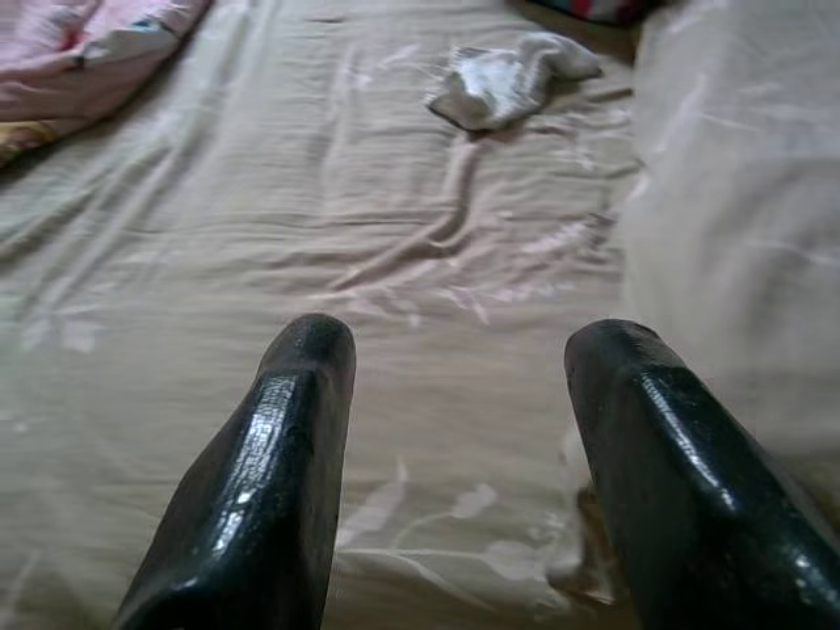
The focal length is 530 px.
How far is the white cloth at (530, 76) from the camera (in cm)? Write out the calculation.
Actual size ≈ 22.5 cm
Endpoints: (428, 102), (599, 60)
Size in pixels = √((599 - 428)² + (102 - 60)²) = 176 px
Distance from the camera = focal length × actual size / size in pixels = 530 × 22.5 / 176 = 67.8 cm
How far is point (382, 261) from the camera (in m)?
0.496
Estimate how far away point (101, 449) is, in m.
0.395
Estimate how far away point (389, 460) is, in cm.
37.0
